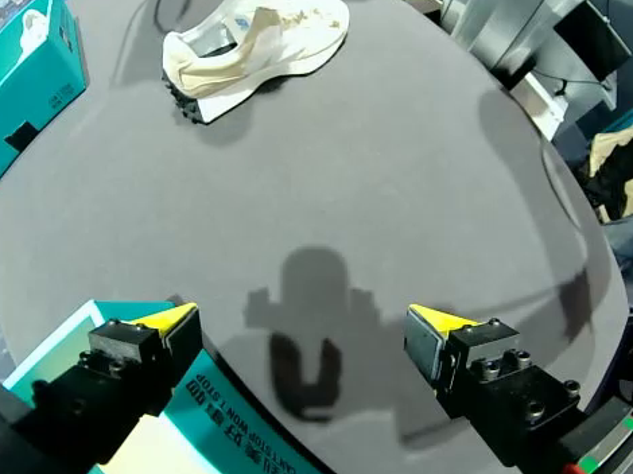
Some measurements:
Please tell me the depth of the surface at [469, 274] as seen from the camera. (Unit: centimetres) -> Estimated at 31.4 cm.
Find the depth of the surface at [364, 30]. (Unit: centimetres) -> Approximately 38.0 cm.
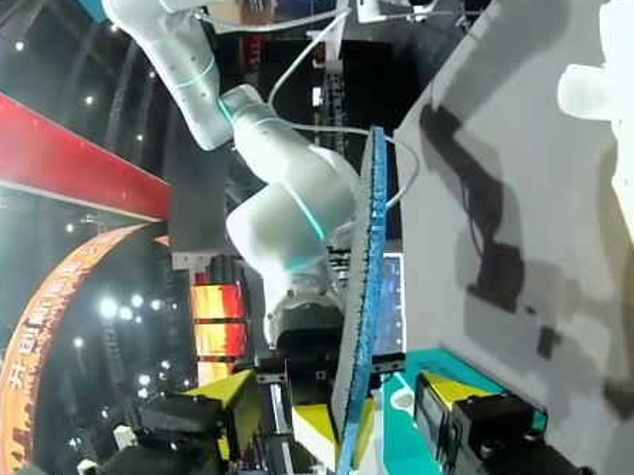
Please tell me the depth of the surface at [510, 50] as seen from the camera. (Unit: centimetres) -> Estimated at 30.2 cm.
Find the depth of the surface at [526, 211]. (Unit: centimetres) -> Approximately 32.7 cm.
